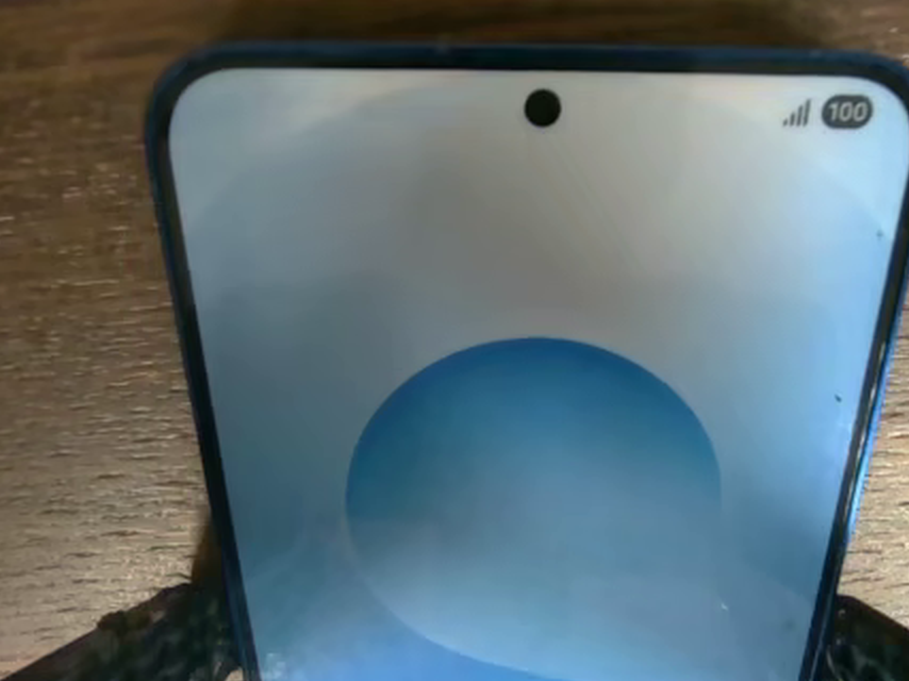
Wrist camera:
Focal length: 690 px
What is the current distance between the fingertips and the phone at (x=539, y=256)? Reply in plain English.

Straight-line range from the fingertips to the phone at (x=539, y=256): 5.4 cm.

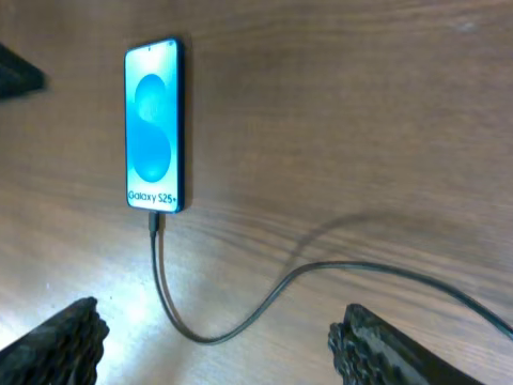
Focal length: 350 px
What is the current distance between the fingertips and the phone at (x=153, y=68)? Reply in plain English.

Straight-line range from the fingertips to the phone at (x=153, y=68): 28.7 cm.

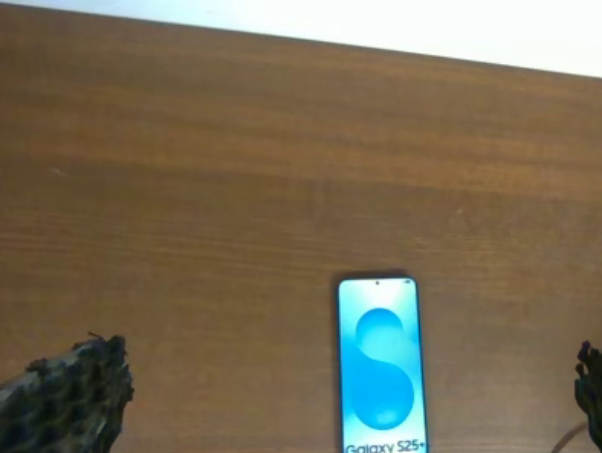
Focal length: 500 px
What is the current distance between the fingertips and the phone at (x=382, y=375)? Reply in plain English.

Straight-line range from the fingertips to the phone at (x=382, y=375): 36.6 cm.

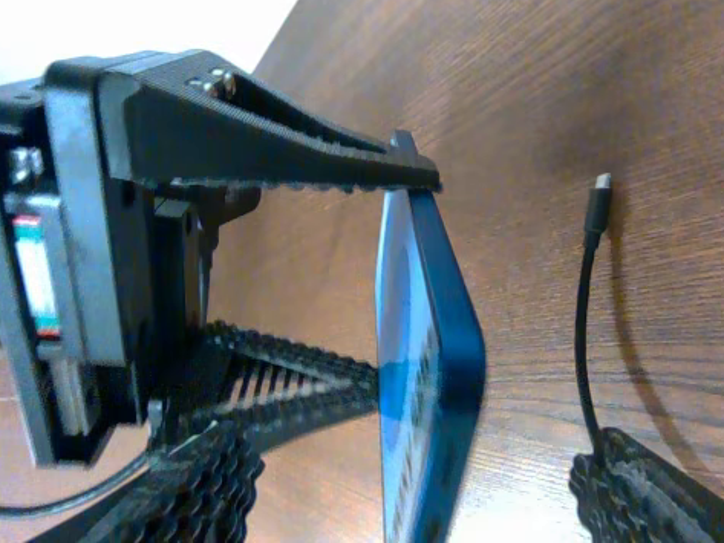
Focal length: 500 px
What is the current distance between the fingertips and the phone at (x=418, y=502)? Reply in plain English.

Straight-line range from the fingertips to the phone at (x=418, y=502): 0.9 cm.

